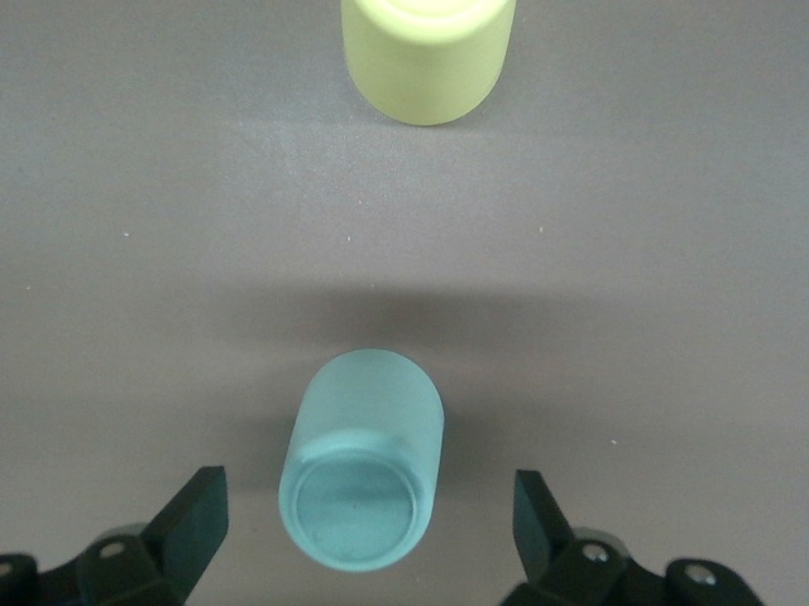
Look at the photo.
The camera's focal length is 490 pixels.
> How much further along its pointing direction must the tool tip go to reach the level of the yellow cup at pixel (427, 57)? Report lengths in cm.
1.7
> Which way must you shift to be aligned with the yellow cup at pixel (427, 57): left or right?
right
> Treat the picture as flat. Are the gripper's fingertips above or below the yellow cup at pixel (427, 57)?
below
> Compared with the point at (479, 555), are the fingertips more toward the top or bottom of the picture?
top
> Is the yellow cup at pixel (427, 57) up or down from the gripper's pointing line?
up
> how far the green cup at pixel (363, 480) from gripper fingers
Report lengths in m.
0.011
